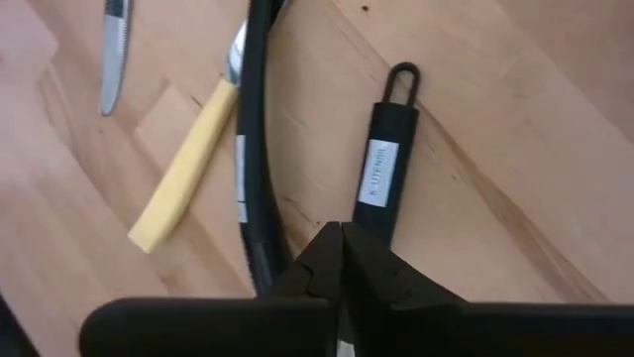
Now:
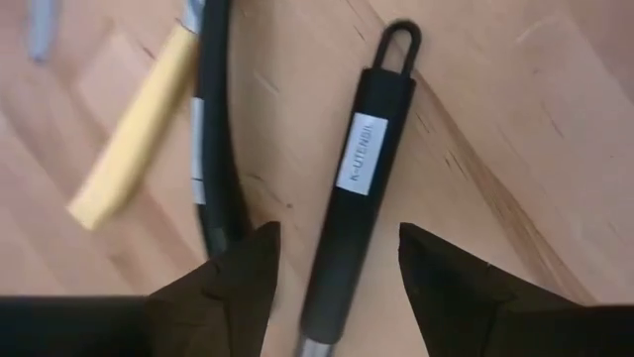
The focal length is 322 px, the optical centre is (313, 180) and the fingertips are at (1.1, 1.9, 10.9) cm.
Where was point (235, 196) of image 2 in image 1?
[273, 215]
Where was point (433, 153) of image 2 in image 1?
[439, 169]
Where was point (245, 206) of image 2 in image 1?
[281, 226]
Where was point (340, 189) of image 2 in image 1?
[361, 204]
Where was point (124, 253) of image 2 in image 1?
[174, 274]
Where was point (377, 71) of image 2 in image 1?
[387, 105]
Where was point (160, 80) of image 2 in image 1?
[207, 124]
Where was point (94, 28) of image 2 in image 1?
[152, 86]
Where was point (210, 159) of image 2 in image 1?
[252, 184]
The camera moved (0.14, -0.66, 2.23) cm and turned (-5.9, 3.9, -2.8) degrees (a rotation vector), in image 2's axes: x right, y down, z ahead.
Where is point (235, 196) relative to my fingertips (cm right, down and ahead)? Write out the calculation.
Match in image 1: (273, 215)
Lens distortion: small
With the camera's turn undone = (273, 215) rotated by (5.9, -3.9, 2.8) degrees = (250, 179)
Shift in y = 179 − 196 = -17 px
Pixels from centre = 179 − 180 = -1 px
Depth = (focal length × move down − pixels from centre × move ahead) ÷ shift = (322 × (-0.66) − (-1) × 2.23) ÷ (-17) = (-212.52 − (-2.23)) ÷ (-17) = -210.29 ÷ (-17) = 12.4 cm
Right of the camera = (x − centre x) × depth ÷ focal length = (235 − 313) × 12.4 ÷ 322 = -3.0 cm
Down from the camera = (y − centre y) × depth ÷ focal length = (196 − 180) × 12.4 ÷ 322 = 0.6 cm
From the fingertips = (right, down, depth) − fingertips = (-3.0, 0.6, 12.4) − (1.1, 1.9, 10.9) = (-4.1, -1.3, 1.5) cm
Between the fingers? no
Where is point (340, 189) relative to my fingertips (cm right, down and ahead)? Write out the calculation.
Match in image 1: (361, 204)
Lens distortion: small
With the camera's turn undone = (361, 204) rotated by (5.9, -3.9, 2.8) degrees = (338, 172)
Shift in y = 172 − 189 = -17 px
Pixels from centre = 172 − 180 = -8 px
Depth = (focal length × move down − pixels from centre × move ahead) ÷ shift = (322 × (-0.66) − (-8) × 2.23) ÷ (-17) = (-212.52 − (-17.84)) ÷ (-17) = -194.68 ÷ (-17) = 11.5 cm
Right of the camera = (x − centre x) × depth ÷ focal length = (340 − 313) × 11.5 ÷ 322 = 1.0 cm
Down from the camera = (y − centre y) × depth ÷ focal length = (189 − 180) × 11.5 ÷ 322 = 0.3 cm
From the fingertips = (right, down, depth) − fingertips = (1.0, 0.3, 11.5) − (1.1, 1.9, 10.9) = (-0.1, -1.6, 0.6) cm
Between the fingers? maybe
